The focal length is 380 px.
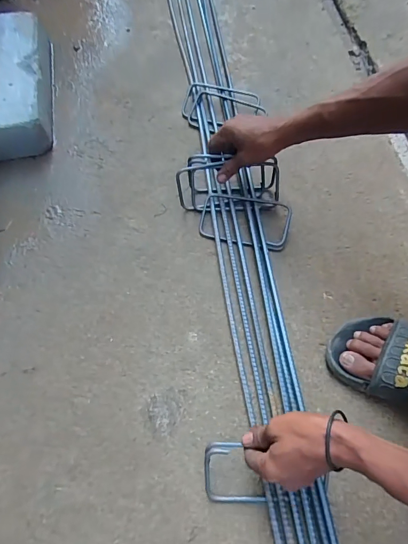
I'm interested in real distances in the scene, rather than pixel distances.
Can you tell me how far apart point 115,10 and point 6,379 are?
855mm

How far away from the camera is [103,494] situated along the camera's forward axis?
1.495ft

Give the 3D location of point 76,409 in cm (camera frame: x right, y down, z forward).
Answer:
(-16.9, 18.4, 50.3)

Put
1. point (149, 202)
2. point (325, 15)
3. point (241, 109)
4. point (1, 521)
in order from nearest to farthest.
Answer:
point (1, 521)
point (149, 202)
point (241, 109)
point (325, 15)

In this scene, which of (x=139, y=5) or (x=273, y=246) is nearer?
(x=273, y=246)

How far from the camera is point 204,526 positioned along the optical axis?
1.421 feet

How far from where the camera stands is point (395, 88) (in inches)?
16.13

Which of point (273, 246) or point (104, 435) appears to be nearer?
point (104, 435)

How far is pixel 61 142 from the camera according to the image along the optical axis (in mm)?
729

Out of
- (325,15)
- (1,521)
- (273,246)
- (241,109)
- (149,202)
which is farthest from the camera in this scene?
(325,15)

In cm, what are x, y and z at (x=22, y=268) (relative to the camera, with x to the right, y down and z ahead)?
(-28.6, -0.5, 61.1)

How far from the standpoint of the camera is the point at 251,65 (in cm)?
79.9

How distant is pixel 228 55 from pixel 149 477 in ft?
2.621

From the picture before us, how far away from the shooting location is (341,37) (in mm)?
836

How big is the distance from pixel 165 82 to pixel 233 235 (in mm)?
394

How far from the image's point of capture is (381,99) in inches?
16.76

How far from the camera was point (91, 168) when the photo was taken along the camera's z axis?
69.8 centimetres

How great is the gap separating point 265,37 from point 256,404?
0.775 m

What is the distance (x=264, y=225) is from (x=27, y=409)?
1.431 ft

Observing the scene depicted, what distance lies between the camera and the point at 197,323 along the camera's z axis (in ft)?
1.805

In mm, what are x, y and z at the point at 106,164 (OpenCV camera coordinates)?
(-176, -193, 700)

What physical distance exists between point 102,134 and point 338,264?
0.494 meters
